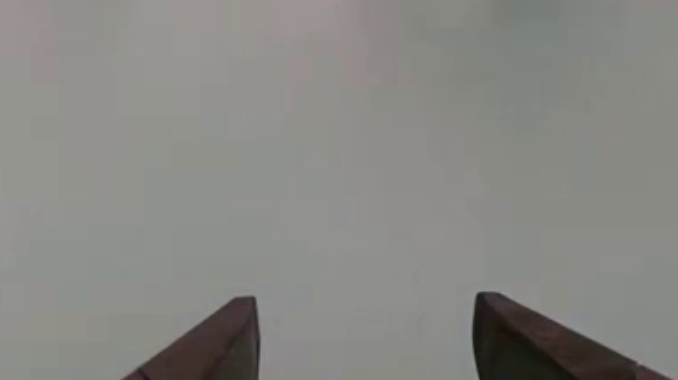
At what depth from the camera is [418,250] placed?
187 millimetres

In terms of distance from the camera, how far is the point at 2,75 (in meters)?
0.239

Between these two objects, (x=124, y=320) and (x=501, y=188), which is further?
(x=501, y=188)

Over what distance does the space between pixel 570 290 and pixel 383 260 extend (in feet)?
0.192

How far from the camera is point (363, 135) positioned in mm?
222

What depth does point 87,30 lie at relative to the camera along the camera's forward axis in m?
0.261

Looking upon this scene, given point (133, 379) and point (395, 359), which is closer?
point (133, 379)

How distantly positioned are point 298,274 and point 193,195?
4.9 centimetres

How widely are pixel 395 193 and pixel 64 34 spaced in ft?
0.558

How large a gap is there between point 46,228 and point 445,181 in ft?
0.451

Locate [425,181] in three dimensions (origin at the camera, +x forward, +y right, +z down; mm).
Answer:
(207, 31, -3)

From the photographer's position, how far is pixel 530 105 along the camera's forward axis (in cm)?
23.8

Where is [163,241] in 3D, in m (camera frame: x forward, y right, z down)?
(0.185, -0.057, 0.017)

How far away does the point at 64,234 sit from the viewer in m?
0.185

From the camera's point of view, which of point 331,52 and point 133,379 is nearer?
point 133,379

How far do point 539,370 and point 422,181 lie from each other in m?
0.130

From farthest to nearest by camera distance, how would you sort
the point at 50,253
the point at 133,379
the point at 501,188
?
the point at 501,188 > the point at 50,253 > the point at 133,379

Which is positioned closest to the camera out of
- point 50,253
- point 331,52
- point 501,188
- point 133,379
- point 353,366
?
point 133,379

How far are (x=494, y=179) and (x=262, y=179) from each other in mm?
83

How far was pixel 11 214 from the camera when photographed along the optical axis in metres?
0.190

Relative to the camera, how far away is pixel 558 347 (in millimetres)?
81

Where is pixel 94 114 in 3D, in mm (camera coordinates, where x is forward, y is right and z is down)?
(224, -96, -30)

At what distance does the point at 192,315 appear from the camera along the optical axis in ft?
0.549
